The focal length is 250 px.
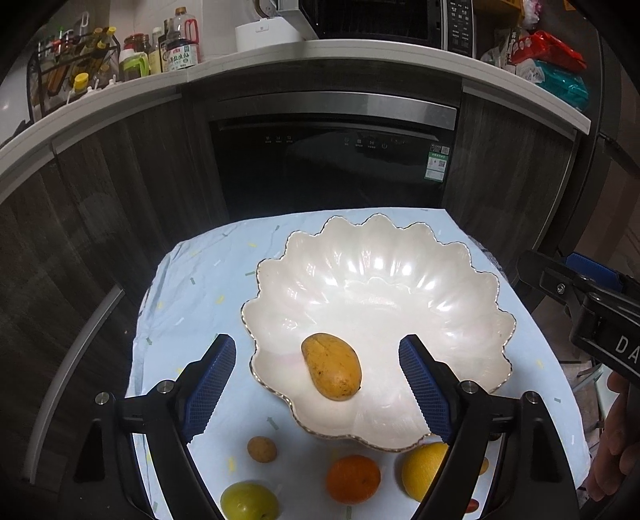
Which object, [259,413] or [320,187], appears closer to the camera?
[259,413]

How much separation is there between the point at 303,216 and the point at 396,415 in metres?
0.360

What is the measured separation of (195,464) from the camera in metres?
0.162

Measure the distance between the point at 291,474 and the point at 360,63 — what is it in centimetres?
62.0

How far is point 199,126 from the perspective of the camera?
0.515m

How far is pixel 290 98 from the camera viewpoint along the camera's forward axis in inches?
16.95

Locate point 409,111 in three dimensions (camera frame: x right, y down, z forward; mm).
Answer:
(183, -318, 386)

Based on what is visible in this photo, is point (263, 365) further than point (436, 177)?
No

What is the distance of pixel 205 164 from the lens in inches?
23.25

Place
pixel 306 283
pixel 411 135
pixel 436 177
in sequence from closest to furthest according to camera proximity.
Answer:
pixel 306 283
pixel 411 135
pixel 436 177

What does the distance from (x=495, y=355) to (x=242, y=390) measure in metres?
0.262

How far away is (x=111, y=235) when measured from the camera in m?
0.371

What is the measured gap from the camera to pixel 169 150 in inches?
18.19

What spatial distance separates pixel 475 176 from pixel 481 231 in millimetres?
151

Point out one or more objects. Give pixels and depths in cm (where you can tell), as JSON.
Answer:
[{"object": "yellow-brown mango", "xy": [331, 366], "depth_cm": 20.6}, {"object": "green apple", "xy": [248, 502]}, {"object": "black built-in appliance", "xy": [331, 171], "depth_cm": 54.0}, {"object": "yellow citrus", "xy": [426, 470], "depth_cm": 12.8}, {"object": "light blue cloth", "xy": [199, 300], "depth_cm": 30.9}, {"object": "white scalloped bowl", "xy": [360, 263], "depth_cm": 32.5}]

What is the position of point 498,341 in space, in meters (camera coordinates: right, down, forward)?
(0.188, 0.072, 0.196)

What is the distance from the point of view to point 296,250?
0.297 m

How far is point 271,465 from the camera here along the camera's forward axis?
0.564 feet
